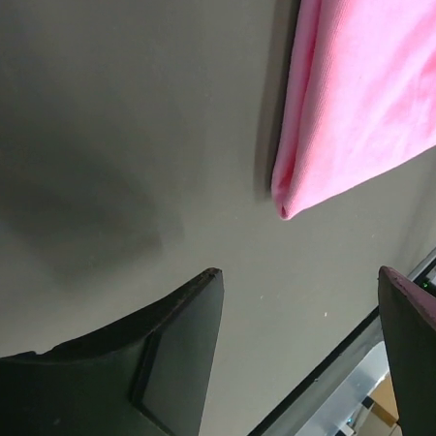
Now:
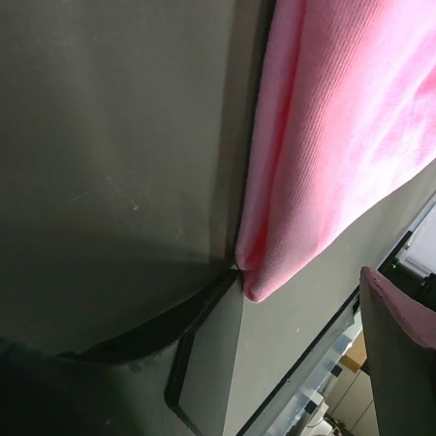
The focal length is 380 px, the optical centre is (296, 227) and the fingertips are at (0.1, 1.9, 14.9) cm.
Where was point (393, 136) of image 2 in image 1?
[403, 105]
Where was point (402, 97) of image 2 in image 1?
[406, 65]
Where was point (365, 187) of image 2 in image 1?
[380, 146]
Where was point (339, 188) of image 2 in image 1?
[354, 127]
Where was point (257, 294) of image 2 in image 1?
[287, 207]
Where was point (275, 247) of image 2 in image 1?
[302, 158]
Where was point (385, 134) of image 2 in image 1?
[394, 99]
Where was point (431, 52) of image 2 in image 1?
[428, 32]
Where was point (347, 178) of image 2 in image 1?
[361, 122]
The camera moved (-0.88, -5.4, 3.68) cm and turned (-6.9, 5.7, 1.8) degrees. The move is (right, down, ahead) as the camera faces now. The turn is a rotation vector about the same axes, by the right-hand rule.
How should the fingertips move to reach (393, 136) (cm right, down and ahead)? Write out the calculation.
Same point in image 1: (403, 105)
Lens distortion: small
Without the rotation = (403, 105) rotated by (6.9, -5.7, -1.8) degrees = (363, 53)
Parallax in y = 53 - 136 = -83 px
Pixels from centre = 53 - 227 = -174 px
Depth = (focal length * move down - pixels from centre * move ahead) / parallax = (380 * (-5.4) - (-174) * 3.68) / (-83) = (-2052 - (-640.32)) / (-83) = -1411.68 / (-83) = 17.0 cm
Right of the camera = (x - centre x) * depth / focal length = (393 - 296) * 17.0 / 380 = 4.3 cm
Down from the camera = (y - centre y) * depth / focal length = (136 - 227) * 17.0 / 380 = -4.1 cm
From the fingertips = (right, down, depth) - fingertips = (4.3, -4.1, 17.0) - (0.1, 1.9, 14.9) = (4.2, -6.0, 2.1) cm
Is that point where the fingertips would close? no
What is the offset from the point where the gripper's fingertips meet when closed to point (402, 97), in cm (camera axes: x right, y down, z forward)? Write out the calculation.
Same point in image 1: (406, 65)
Lens distortion: small
Without the rotation = (406, 65) rotated by (6.9, -5.7, -1.8) degrees = (365, 9)
Parallax in y = 9 - 97 = -88 px
Pixels from centre = 9 - 227 = -218 px
Depth = (focal length * move down - pixels from centre * move ahead) / parallax = (380 * (-5.4) - (-218) * 3.68) / (-88) = (-2052 - (-802.24)) / (-88) = -1249.76 / (-88) = 14.2 cm
Right of the camera = (x - centre x) * depth / focal length = (402 - 296) * 14.2 / 380 = 4.0 cm
Down from the camera = (y - centre y) * depth / focal length = (97 - 227) * 14.2 / 380 = -4.9 cm
From the fingertips = (right, down, depth) - fingertips = (4.0, -4.9, 14.2) - (0.1, 1.9, 14.9) = (3.9, -6.8, -0.7) cm
Is that point where the fingertips would close? no
